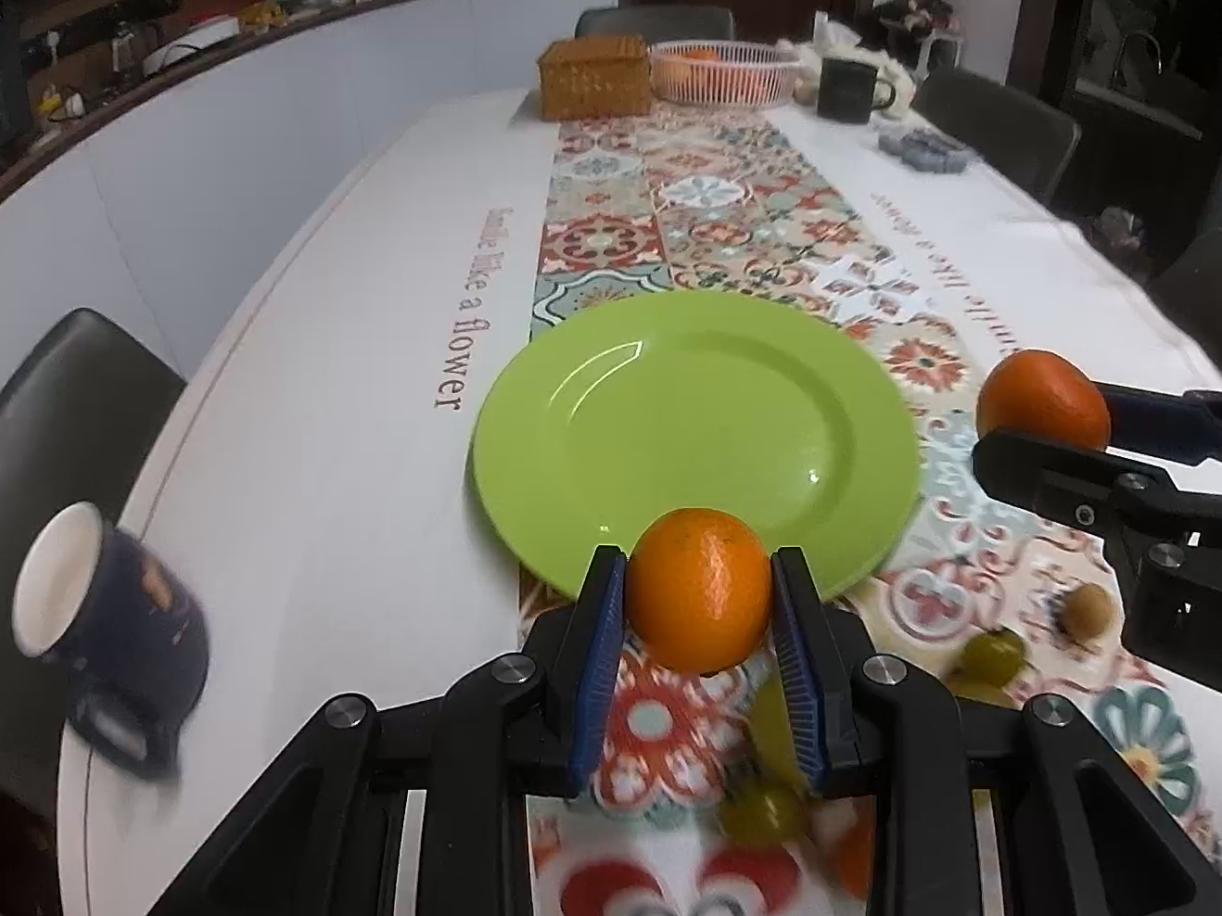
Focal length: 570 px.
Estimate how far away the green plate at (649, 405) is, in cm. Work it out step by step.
Actual span ~ 21.6 cm
Edges: (473, 442), (916, 445)
Apparent span = sqrt((916 - 473)**2 + (445 - 442)**2) = 443 px
Depth = focal length * actual span / apparent span = 570 * 21.6 / 443 = 27.8 cm
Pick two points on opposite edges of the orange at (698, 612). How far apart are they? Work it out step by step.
Actual span ~ 3.4 cm
Edges: (698, 508), (698, 673)
Apparent span = 673 - 508 = 165 px
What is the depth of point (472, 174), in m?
0.570
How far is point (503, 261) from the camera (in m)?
0.423
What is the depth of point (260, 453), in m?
0.274
